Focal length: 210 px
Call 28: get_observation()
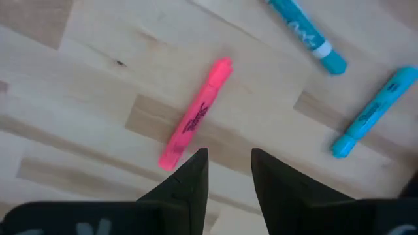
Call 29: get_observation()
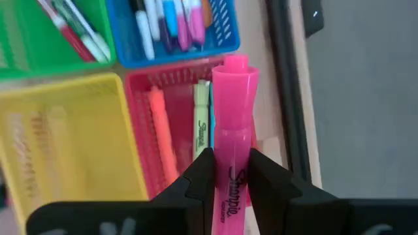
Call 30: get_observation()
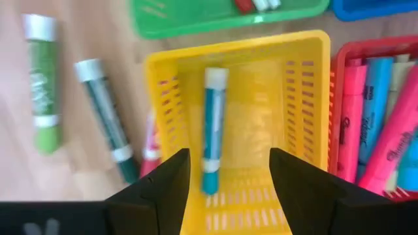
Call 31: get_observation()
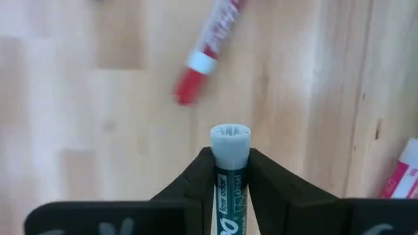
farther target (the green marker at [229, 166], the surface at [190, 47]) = The surface at [190, 47].
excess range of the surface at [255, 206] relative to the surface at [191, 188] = 2.4 cm.
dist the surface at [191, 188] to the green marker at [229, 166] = 2.7 cm.
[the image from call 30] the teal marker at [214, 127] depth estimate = 18.3 cm.
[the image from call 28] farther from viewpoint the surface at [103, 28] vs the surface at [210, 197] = The surface at [210, 197].
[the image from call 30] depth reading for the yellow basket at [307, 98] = 15.2 cm.
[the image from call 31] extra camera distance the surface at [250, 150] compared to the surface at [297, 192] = 4.0 cm.
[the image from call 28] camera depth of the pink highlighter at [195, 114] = 19.7 cm.
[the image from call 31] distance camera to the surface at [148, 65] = 16.6 cm.
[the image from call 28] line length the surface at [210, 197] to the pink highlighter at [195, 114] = 10.4 cm.
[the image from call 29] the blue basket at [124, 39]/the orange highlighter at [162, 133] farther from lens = The orange highlighter.
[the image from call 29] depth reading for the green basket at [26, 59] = 22.2 cm.
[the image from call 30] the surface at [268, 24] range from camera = 17.2 cm.
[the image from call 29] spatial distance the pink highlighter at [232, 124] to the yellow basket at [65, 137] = 22.8 cm.
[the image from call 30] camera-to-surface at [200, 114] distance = 19.5 cm.
